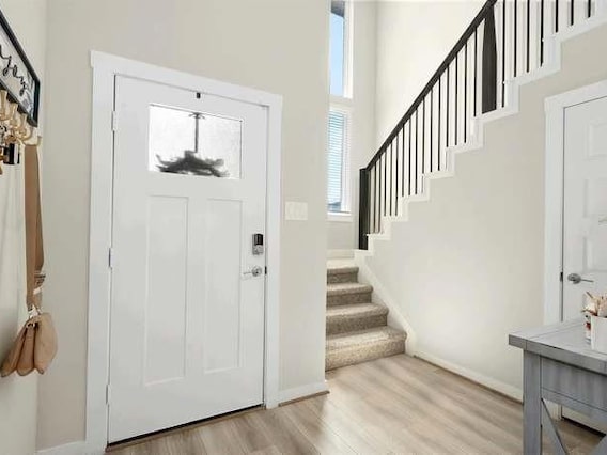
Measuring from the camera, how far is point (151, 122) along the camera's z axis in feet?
6.81

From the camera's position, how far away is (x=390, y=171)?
14.3ft

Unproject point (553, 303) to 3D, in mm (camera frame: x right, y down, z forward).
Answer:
(1678, 514, 2390)

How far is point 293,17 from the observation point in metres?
2.54

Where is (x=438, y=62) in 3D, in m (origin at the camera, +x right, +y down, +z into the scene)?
(1.77, -2.17, 4.64)

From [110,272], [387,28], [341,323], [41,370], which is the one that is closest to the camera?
[41,370]

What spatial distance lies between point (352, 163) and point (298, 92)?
287 centimetres

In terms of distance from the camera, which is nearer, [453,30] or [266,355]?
[266,355]

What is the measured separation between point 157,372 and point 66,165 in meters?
1.27

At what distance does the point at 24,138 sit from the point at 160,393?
1.58 metres

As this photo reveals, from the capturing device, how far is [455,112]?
3647 millimetres

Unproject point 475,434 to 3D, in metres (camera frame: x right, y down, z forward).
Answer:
(1.04, 1.26, 2.15)

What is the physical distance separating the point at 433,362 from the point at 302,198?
199 cm

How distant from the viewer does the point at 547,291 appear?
242 centimetres

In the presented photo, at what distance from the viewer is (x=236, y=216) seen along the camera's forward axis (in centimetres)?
234

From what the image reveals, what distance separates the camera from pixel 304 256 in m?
2.63

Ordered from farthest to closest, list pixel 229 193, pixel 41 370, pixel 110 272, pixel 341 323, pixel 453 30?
pixel 453 30 → pixel 341 323 → pixel 229 193 → pixel 110 272 → pixel 41 370

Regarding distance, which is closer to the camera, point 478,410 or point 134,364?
point 134,364

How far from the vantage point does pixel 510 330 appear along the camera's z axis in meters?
2.65

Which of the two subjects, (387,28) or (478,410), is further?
(387,28)

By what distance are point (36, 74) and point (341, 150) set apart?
4179 millimetres

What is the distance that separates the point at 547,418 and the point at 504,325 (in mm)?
1320

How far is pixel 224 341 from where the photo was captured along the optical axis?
7.54 feet
